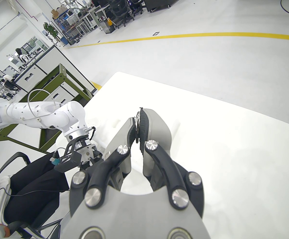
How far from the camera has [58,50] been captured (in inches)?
57.13

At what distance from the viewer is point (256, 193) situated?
0.23 m

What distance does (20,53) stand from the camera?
367.9 centimetres

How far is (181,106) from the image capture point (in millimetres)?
415

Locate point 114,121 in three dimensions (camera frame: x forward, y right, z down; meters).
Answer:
(0.486, -0.133, 0.009)

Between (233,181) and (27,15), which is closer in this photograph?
(233,181)

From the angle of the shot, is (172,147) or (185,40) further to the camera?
(185,40)

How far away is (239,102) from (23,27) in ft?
23.97

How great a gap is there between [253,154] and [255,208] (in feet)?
0.38

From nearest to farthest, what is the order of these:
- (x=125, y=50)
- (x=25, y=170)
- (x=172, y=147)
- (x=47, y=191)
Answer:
(x=172, y=147) → (x=47, y=191) → (x=25, y=170) → (x=125, y=50)

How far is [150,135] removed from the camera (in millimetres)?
96

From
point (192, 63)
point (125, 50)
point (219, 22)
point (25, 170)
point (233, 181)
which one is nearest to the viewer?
point (233, 181)

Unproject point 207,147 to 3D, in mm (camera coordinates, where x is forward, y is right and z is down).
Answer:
(318, 173, 76)

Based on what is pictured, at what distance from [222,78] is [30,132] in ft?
11.21

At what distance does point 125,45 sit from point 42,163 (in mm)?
2562

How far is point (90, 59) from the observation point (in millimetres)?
2846

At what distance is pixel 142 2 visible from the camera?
3.02 m

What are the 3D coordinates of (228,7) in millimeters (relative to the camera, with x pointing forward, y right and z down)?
(1713, 1410, -1855)

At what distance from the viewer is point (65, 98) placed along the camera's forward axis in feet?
5.52

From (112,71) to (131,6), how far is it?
2515 mm

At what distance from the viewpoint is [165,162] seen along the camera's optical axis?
0.253 feet

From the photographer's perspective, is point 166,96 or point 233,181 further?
point 166,96

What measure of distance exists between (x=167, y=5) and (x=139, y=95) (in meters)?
3.46
